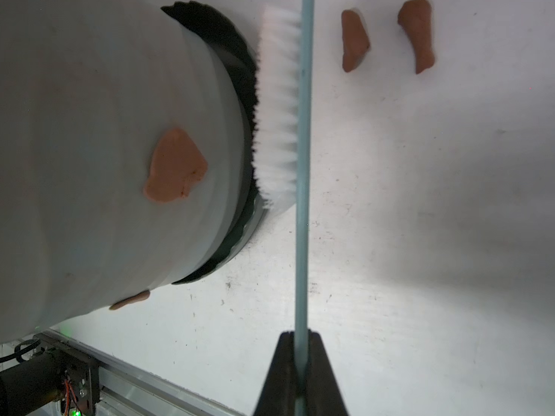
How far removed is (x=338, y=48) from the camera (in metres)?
0.16

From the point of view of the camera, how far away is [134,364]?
304 millimetres

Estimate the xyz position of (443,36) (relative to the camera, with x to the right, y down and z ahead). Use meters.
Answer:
(0.092, -0.088, 0.132)

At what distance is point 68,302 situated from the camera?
129 millimetres

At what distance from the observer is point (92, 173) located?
0.11m

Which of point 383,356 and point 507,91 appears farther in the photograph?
point 383,356

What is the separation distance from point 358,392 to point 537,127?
176mm

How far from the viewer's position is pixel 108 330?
33.1 centimetres

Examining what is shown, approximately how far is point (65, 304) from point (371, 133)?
0.18m

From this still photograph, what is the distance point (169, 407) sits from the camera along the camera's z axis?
0.27 m

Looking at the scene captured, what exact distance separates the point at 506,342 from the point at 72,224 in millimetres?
213

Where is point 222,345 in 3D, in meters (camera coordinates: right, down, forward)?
(-0.048, 0.113, 0.230)

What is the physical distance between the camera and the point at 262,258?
202mm

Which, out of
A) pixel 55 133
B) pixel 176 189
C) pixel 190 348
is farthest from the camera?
pixel 190 348

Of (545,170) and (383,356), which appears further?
(383,356)

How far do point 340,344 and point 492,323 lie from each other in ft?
0.29

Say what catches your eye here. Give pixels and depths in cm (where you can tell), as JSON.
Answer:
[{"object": "mud", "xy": [175, 166], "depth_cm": 14.3}, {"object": "pot", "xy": [49, 134], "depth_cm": 10.0}, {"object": "brush", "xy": [303, 211], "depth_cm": 7.8}, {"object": "saucer", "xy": [220, 32]}]

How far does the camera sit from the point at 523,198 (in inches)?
4.65
